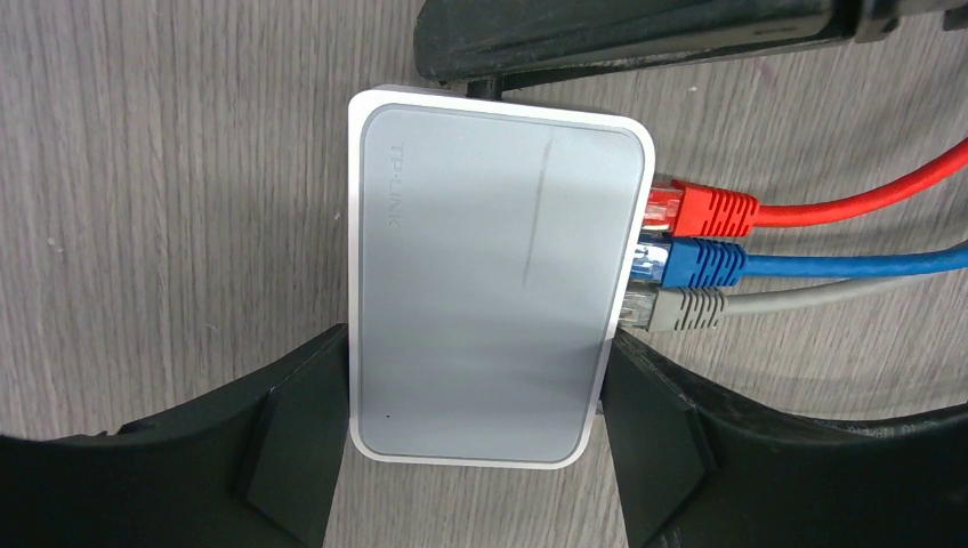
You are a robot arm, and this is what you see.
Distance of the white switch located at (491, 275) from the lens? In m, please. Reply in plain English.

Seen from the camera, the white switch located at (491, 275) lies at a depth of 0.123 m.

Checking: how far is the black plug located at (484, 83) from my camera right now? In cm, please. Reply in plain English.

The black plug located at (484, 83) sits 11.2 cm from the camera.

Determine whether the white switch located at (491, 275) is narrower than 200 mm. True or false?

True

